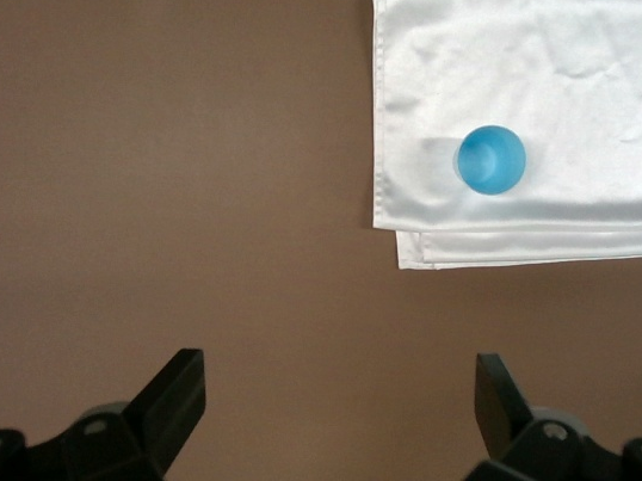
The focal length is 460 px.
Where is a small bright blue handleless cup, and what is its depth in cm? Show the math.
Position in the image: (492, 153)
Opposite edges: (457, 159), (525, 159)
Apparent span = 525 - 457 = 68 px
Physical span: about 7.9 cm
Depth = focal length * physical span / apparent span = 460 * 7.9 / 68 = 53.4 cm
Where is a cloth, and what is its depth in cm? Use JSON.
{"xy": [613, 68], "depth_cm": 57.3}
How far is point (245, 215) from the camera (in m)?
0.588
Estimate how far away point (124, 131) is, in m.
0.583
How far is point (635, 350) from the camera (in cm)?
59.1
